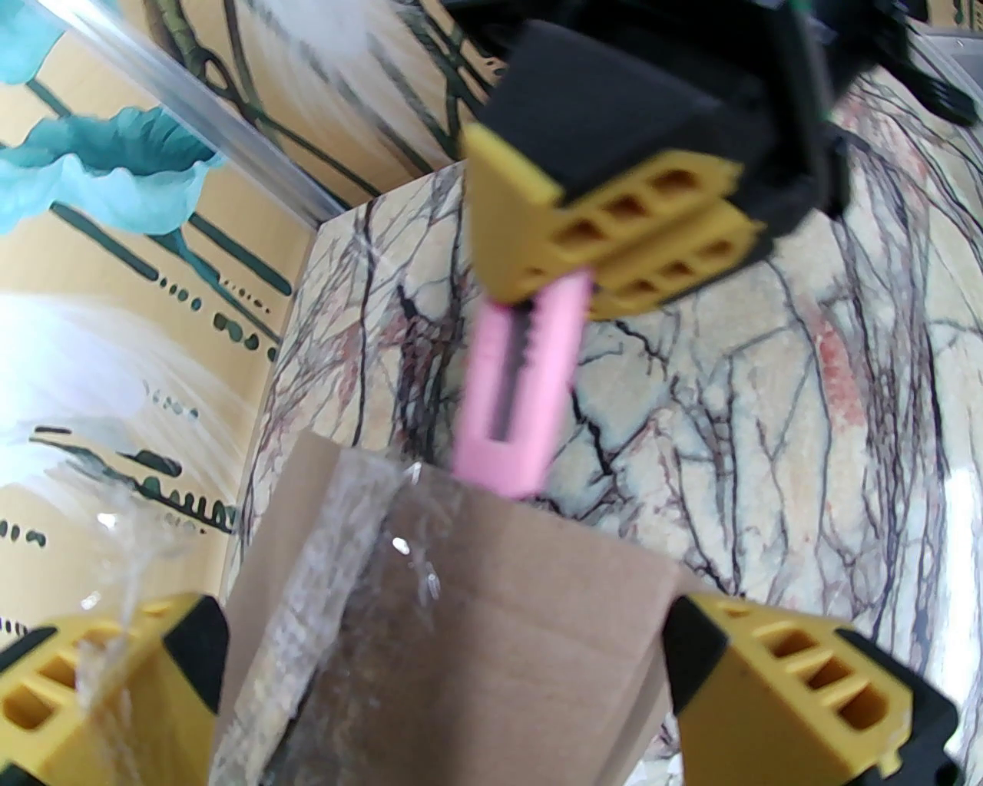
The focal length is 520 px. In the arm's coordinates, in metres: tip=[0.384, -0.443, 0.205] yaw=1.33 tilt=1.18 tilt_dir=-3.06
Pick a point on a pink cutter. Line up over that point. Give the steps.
Pink cutter: pixel (524, 348)
Spot straight below the gripper: (651, 630)
Error right in the picture ≈ 0.024 m, ignoring height (the point only appears left of the landing spot because of the viewpoint)
Error up in the picture ≈ 0.058 m
Picture right, in the arm's axes = (cos(yaw), sin(yaw)) = (cos(1.33), sin(1.33)) = (0.238, 0.971)
Picture up, in the arm's axes = (-sin(yaw), cos(yaw)) = (-0.971, 0.238)
Move = error right × picture right + error up × picture up = 0.024 × (0.238, 0.971) + 0.058 × (-0.971, 0.238) = (-0.051, 0.037) m
New position = tip + move = (0.384, -0.443) + (-0.051, 0.037) = (0.333, -0.406) m
Distance to move = √((-0.051)² + 0.037²) = 0.063 m
Lined up to begin with (within 0.02 m)? 0.063 ≥ 0.02, so no
